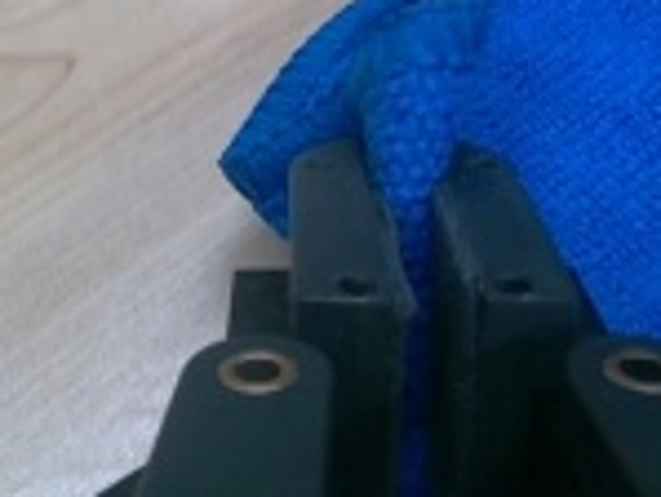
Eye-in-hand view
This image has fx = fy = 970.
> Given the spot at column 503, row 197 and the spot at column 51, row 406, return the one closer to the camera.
Closer: the spot at column 503, row 197
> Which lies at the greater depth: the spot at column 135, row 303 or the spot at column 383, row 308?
The spot at column 135, row 303, I'd say.
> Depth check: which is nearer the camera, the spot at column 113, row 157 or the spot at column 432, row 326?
It looks like the spot at column 432, row 326 is nearer.
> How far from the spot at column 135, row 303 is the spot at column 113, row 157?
The distance is about 2.3 cm.
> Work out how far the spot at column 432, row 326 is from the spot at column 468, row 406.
My estimate is 1.4 cm.
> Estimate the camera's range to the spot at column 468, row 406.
I'd estimate 8.0 cm.
